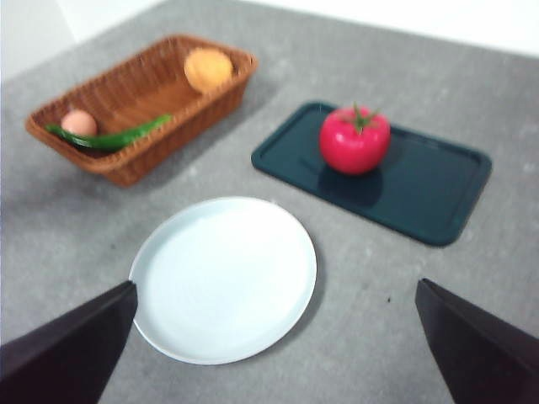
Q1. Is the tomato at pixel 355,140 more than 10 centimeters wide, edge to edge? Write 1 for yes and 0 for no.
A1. 0

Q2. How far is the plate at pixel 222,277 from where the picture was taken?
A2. Roughly 38.4 centimeters

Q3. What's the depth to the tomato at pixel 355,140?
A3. Roughly 42.0 centimeters

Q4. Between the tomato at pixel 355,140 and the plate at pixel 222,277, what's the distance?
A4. Roughly 20.6 centimeters

